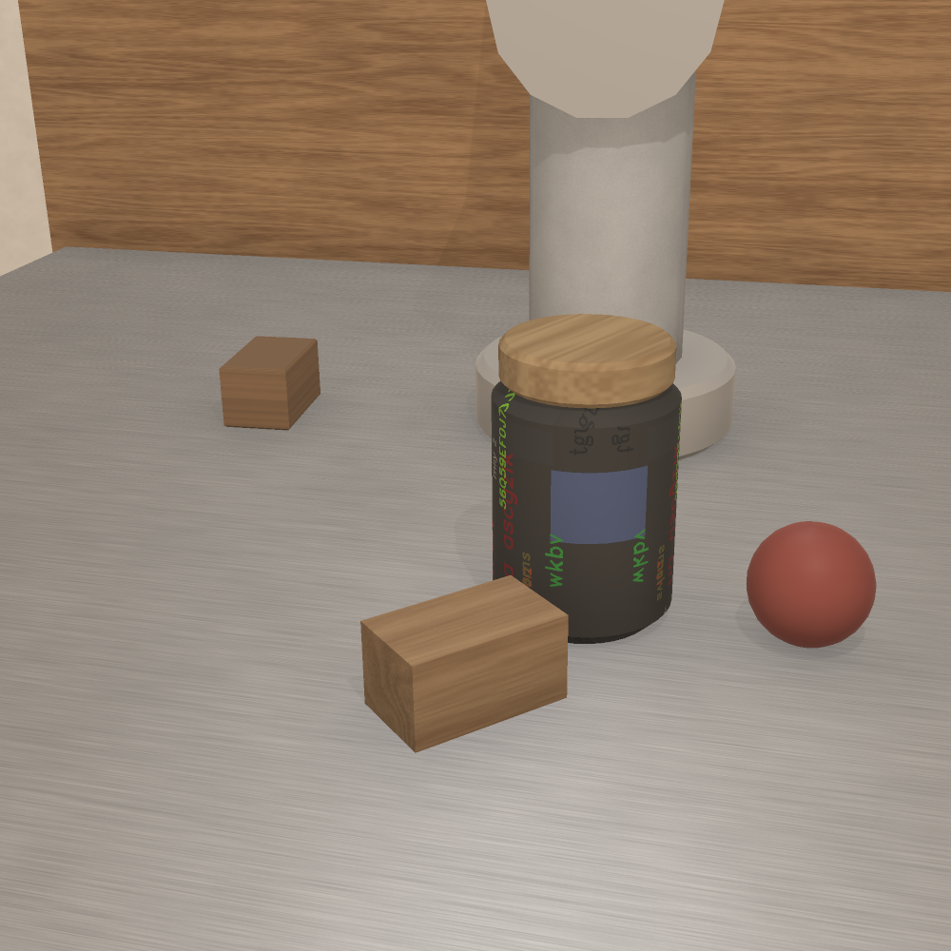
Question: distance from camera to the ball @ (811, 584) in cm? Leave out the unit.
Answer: 43.8

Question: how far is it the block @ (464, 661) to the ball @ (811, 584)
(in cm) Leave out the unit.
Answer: 11.8

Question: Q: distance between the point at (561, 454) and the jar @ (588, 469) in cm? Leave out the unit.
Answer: 1.0

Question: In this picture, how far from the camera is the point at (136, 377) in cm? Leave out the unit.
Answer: 73.5

